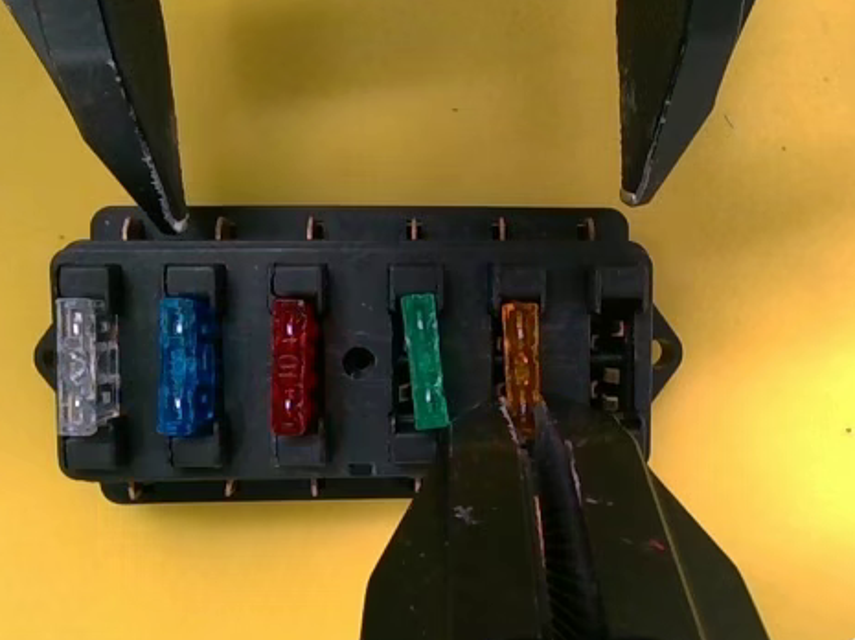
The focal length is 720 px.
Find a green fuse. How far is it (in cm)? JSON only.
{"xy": [418, 308], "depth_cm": 11.2}
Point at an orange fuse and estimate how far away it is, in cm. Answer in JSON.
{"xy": [521, 317], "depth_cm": 11.3}
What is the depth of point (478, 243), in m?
0.12
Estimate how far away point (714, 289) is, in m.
0.14
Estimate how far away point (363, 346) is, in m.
0.12
